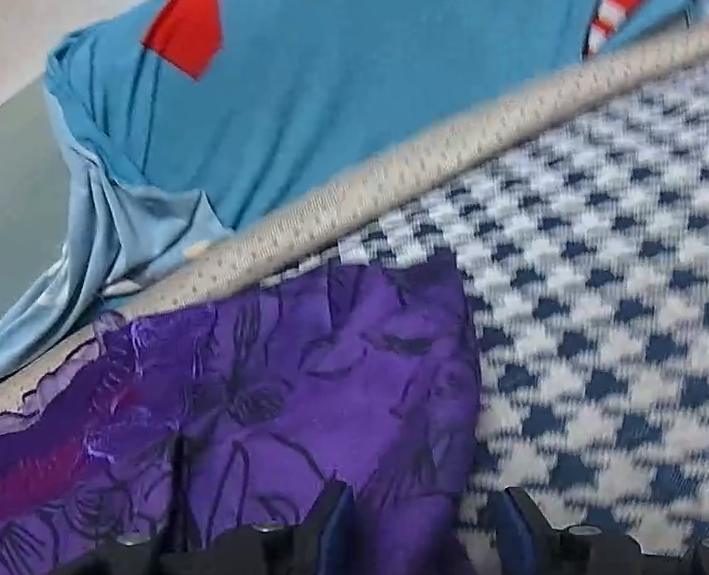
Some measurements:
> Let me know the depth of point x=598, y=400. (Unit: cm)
19.2
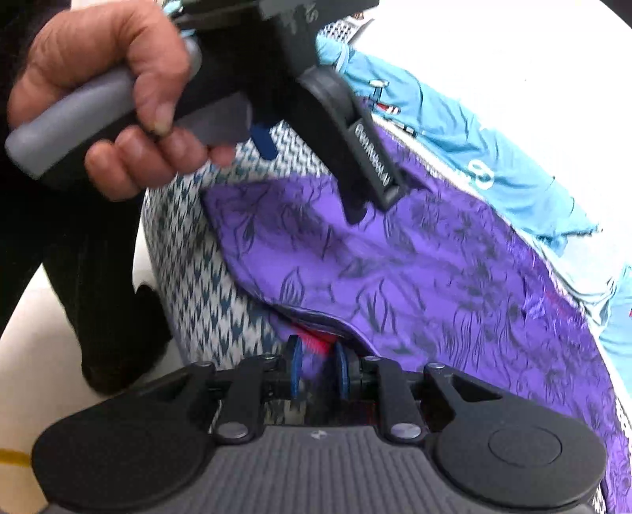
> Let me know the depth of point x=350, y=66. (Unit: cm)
76.7
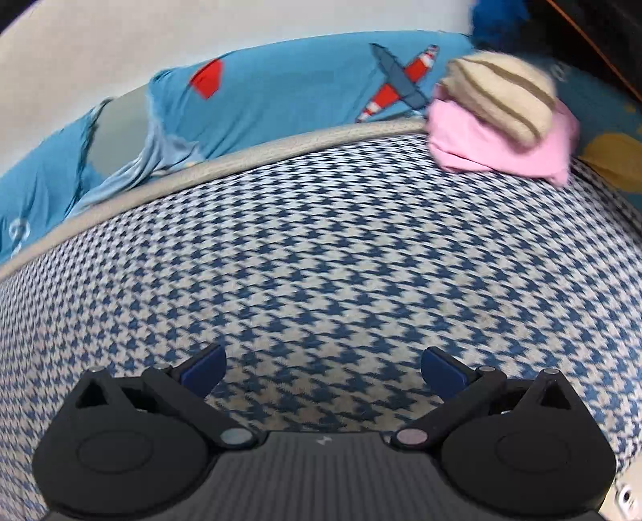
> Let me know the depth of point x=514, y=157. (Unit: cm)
30.5
